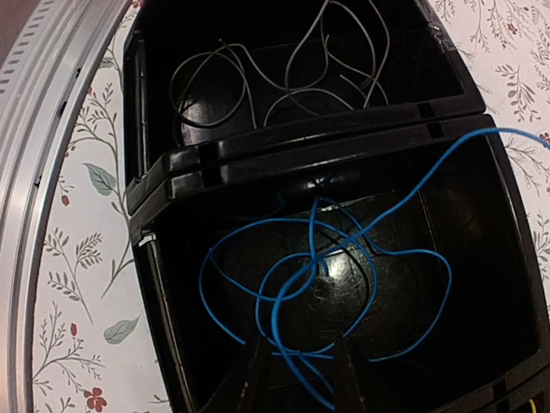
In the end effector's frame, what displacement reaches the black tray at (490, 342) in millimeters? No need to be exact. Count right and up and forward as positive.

[98, -39, 19]

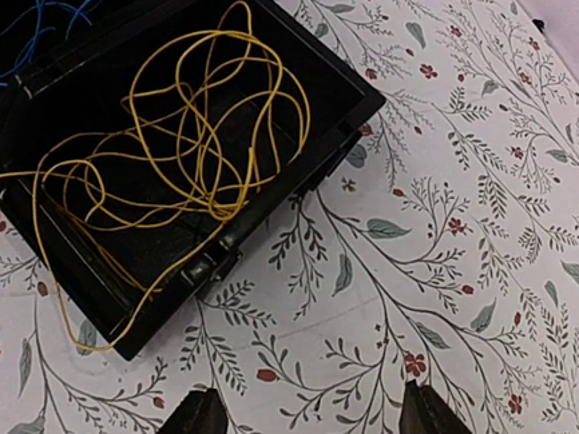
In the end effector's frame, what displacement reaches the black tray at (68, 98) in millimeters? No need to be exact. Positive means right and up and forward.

[-115, 36, 135]

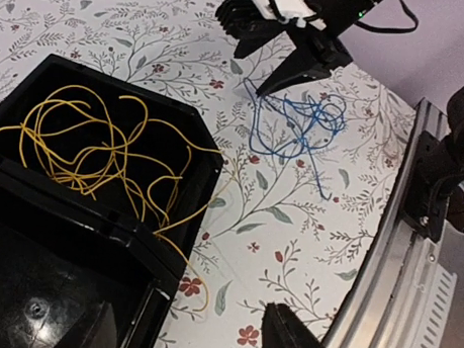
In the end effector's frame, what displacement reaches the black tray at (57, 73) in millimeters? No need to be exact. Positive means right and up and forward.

[-115, 23, 217]

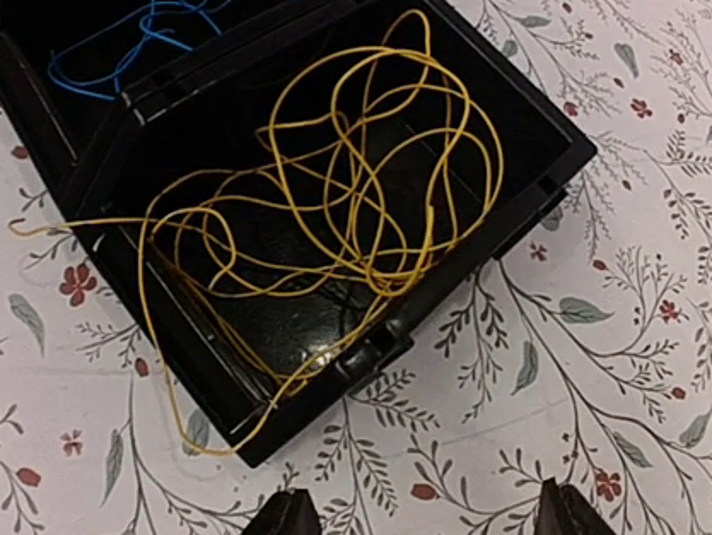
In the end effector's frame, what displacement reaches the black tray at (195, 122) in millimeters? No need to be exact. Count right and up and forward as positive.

[-84, 31, 140]

